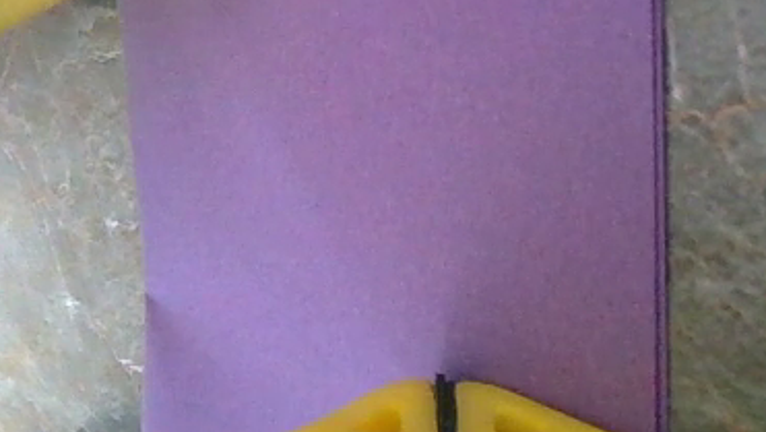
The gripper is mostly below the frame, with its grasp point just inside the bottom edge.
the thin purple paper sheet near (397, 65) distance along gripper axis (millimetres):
12
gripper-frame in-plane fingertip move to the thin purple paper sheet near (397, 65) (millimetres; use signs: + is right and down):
[-7, -40]
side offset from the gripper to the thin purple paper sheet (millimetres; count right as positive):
-7
